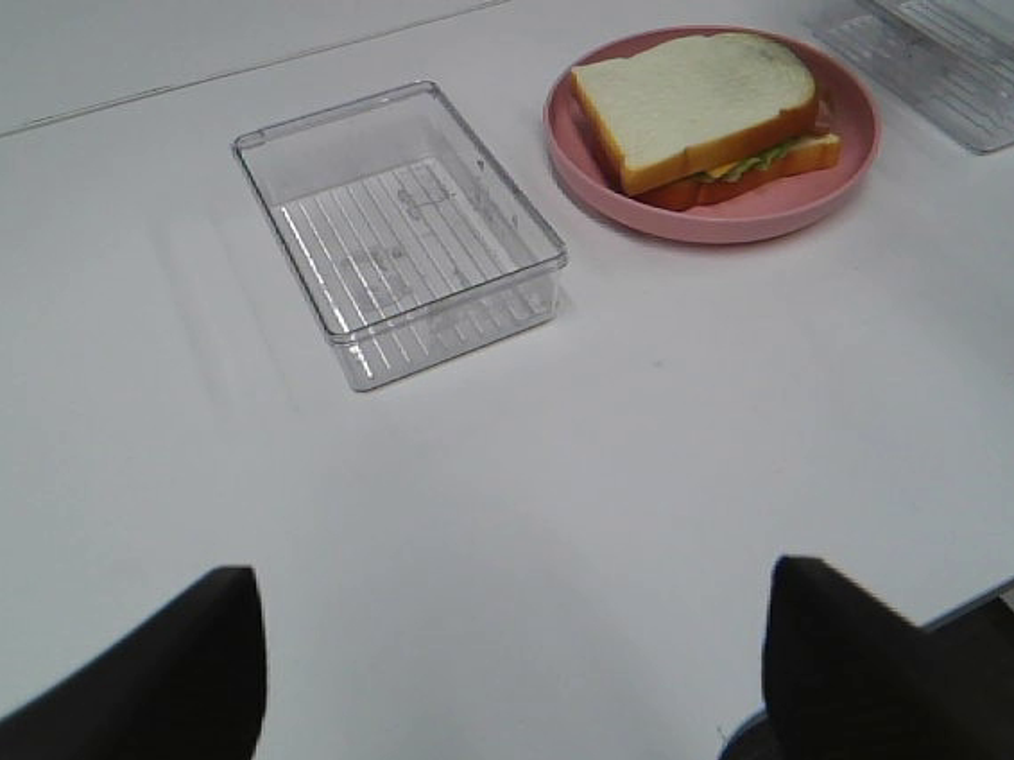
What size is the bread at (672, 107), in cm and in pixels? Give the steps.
Real size: about 13.8 cm
Edges: (598, 133), (803, 63)
Size in the image = sqrt((803 - 598)^2 + (133 - 63)^2) = 217 px
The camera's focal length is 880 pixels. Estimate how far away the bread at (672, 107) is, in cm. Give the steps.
Distance from the camera = focal length * real size / size in the image = 880 * 13.8 / 217 = 56.0 cm
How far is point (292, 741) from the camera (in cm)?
35.2
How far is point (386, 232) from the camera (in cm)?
55.0
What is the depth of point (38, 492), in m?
0.433
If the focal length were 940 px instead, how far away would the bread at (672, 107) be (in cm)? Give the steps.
Distance from the camera = focal length * real size / size in the image = 940 * 13.8 / 217 = 59.8 cm
